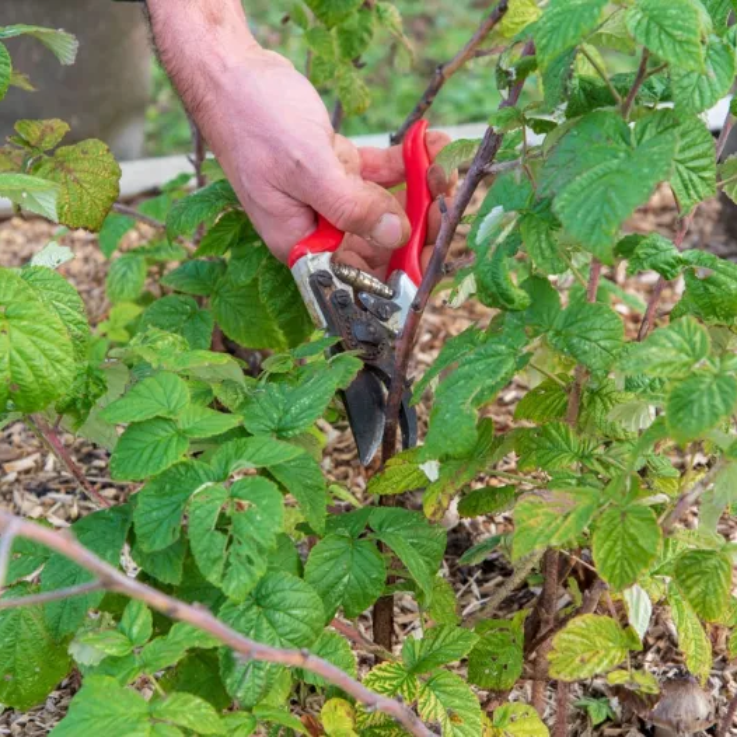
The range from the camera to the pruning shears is 97.4 centimeters.
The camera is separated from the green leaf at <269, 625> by 79.2 centimeters.
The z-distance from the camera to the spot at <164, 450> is 79.9 centimeters.
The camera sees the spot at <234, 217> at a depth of 105.8 centimeters.
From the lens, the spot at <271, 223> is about 102.1 centimeters away.
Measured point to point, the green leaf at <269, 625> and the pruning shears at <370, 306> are 24.4 centimeters apart.
